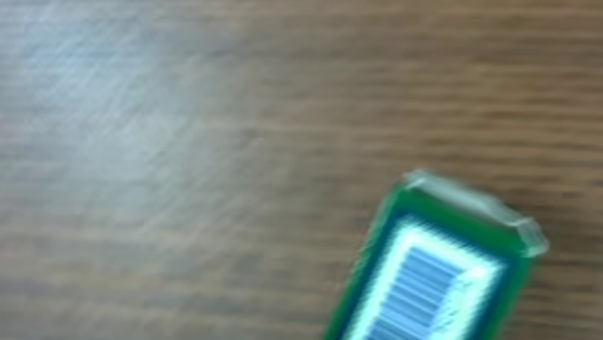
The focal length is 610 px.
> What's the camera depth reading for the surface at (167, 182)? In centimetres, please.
14.3 cm.
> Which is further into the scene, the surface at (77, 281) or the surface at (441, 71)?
The surface at (77, 281).
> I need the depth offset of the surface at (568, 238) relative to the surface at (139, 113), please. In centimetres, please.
-2.6 cm.
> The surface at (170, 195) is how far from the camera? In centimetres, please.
14.3 cm.
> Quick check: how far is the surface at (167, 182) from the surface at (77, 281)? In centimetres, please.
3.3 cm.
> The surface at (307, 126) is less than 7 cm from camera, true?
No.
